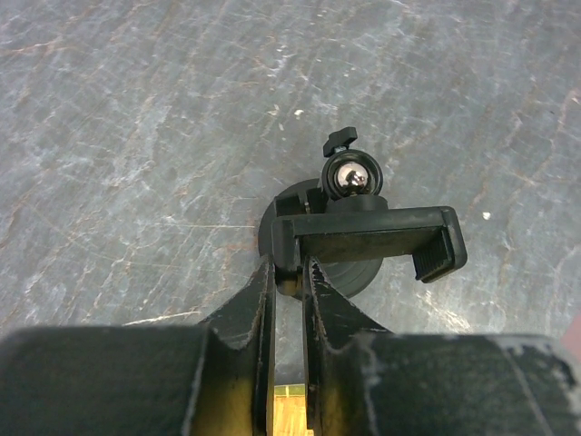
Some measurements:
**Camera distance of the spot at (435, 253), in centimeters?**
15 centimeters

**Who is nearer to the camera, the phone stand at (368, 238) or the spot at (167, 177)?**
The phone stand at (368, 238)

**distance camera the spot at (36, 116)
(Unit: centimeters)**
36 centimeters

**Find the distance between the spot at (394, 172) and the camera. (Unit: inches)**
13 inches

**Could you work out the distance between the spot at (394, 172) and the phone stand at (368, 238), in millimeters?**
213 millimeters

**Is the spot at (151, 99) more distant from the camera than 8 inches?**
Yes

